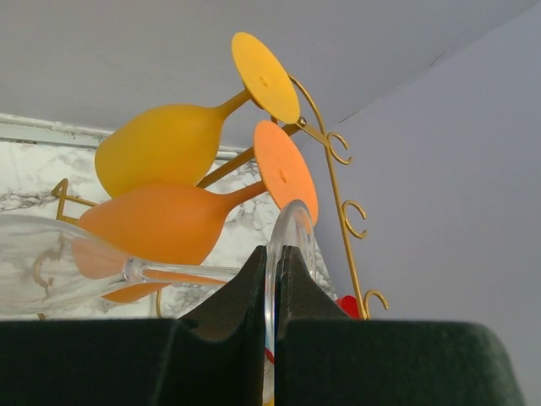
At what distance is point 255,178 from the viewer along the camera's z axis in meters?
0.800

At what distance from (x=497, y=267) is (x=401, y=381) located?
2.557 feet

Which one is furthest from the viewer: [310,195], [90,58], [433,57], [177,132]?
[433,57]

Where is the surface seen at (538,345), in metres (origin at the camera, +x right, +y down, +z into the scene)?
(0.493, 0.262, 0.633)

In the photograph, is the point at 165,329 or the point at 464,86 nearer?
the point at 165,329

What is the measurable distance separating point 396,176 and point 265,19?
0.477 metres

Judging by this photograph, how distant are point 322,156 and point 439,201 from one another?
0.998ft

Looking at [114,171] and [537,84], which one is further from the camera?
[537,84]

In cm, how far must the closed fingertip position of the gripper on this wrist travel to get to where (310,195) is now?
11.4

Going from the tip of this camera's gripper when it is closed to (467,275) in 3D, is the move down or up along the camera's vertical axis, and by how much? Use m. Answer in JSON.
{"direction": "down", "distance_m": 0.124}

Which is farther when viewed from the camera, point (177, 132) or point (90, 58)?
point (90, 58)

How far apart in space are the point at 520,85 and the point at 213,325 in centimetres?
77.9

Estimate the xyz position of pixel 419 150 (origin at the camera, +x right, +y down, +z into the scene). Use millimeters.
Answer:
(318, -112, 761)

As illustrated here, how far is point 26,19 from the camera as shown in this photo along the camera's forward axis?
0.353 meters

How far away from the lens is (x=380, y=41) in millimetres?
579

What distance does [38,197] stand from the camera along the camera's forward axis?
1.510ft

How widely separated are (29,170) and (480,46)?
78.2 cm

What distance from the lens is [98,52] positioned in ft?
1.381

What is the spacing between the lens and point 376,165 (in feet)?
2.697

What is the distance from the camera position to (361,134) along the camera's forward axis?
0.843m

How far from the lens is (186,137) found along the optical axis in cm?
29.6

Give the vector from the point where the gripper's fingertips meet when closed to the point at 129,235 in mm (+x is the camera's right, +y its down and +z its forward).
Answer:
(-100, 2, 111)

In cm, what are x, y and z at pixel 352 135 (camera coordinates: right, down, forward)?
(19.4, -15.9, 85.9)

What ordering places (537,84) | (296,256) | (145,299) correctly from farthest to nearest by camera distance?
(537,84) → (145,299) → (296,256)

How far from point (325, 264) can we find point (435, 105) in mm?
436

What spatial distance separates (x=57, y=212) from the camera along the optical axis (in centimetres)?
46.9

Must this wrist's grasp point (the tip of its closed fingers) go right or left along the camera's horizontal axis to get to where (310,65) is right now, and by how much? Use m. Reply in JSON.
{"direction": "right", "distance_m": 0.063}
